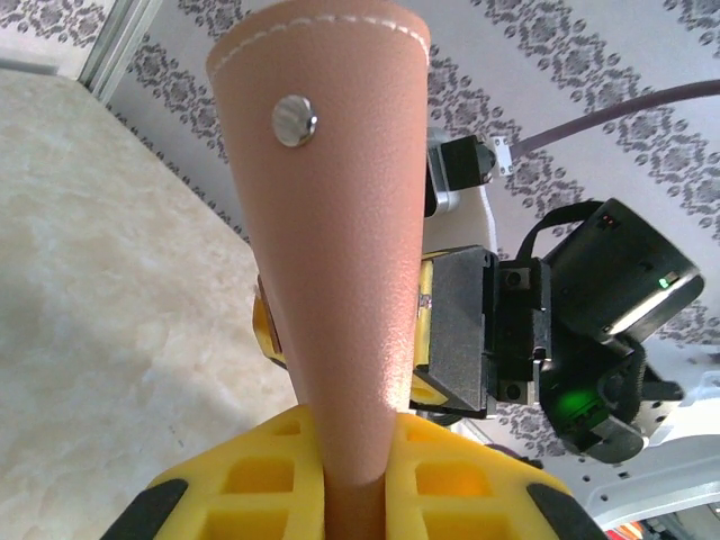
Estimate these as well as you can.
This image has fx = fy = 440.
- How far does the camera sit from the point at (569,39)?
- 21.7 in
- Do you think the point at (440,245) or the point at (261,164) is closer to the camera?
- the point at (261,164)
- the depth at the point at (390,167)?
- 2.5 in
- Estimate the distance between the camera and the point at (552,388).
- 10.4 in
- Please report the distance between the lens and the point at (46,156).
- 19.3 in
